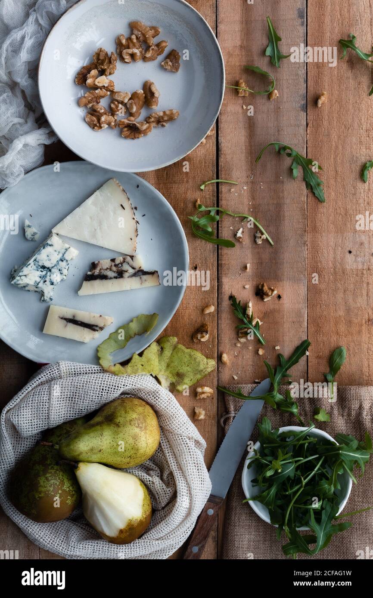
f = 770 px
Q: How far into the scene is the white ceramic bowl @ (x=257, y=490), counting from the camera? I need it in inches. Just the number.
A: 30.9
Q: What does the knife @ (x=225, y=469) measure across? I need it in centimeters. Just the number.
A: 2.4
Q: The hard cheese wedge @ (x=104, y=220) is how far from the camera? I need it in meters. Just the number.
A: 0.784
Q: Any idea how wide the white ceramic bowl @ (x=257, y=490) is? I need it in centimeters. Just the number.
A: 10.7
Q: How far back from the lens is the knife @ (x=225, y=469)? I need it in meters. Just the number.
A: 0.794
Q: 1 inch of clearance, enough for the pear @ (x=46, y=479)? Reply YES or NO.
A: NO
